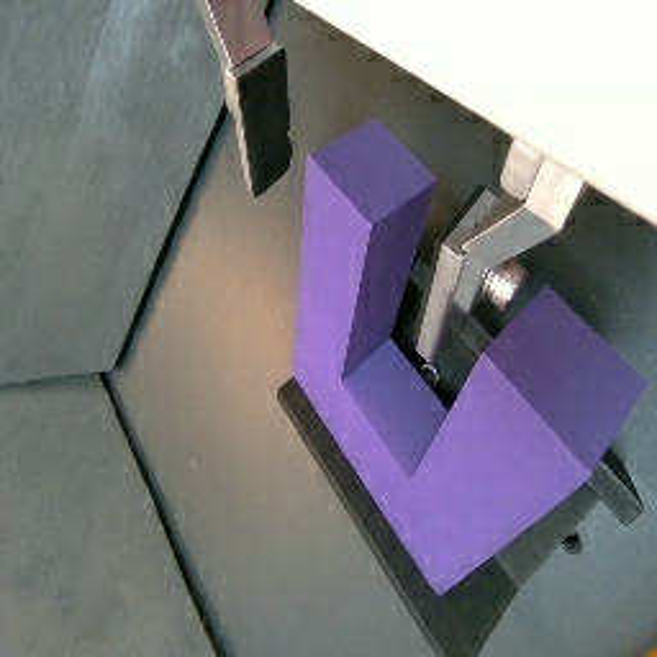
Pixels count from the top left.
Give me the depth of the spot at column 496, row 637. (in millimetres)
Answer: 180
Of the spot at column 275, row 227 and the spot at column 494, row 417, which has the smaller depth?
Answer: spot at column 494, row 417
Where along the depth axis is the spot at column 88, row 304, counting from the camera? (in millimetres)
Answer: 311
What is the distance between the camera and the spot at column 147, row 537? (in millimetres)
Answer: 291
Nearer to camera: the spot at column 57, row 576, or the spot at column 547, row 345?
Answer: spot at column 547, row 345
